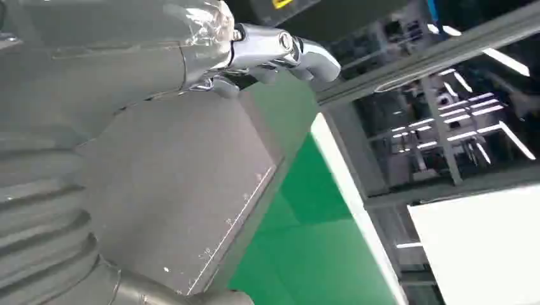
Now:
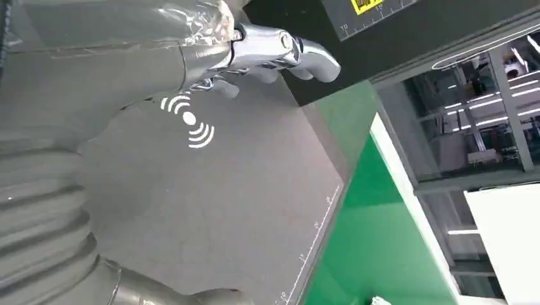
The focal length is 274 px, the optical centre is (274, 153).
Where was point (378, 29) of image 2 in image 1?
[294, 21]
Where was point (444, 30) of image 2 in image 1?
[343, 23]
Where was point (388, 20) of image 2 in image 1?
[302, 14]
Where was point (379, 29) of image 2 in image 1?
[295, 21]
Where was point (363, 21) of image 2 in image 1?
[282, 15]
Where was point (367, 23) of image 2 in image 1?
[285, 16]
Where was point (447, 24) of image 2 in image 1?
[344, 19]
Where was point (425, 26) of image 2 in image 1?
[329, 20]
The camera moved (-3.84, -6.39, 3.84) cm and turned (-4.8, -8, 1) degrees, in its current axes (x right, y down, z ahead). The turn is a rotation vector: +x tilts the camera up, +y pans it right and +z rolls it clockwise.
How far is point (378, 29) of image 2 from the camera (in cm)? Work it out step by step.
Same point in image 1: (294, 21)
Lens distortion: small
Without the rotation = (294, 21) rotated by (4.8, 8, -1) degrees = (332, -12)
Parallax in x = 332 - 378 = -46 px
Pixels from centre = 332 - 274 = 58 px
Depth = (focal length · move right - pixels from centre · move ahead) / parallax = (274 · (-3.84) - 58 · 3.84) / (-46) = (-1052.16 - 222.72) / (-46) = -1274.88 / (-46) = 27.7 cm
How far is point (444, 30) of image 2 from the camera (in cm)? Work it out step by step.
Same point in image 1: (343, 23)
Lens distortion: small
Without the rotation = (343, 23) rotated by (4.8, 8, -1) degrees = (387, -15)
Parallax in x = 387 - 444 = -57 px
Pixels from centre = 387 - 274 = 113 px
Depth = (focal length · move right - pixels from centre · move ahead) / parallax = (274 · (-3.84) - 113 · 3.84) / (-57) = (-1052.16 - 433.92) / (-57) = -1486.08 / (-57) = 26.1 cm
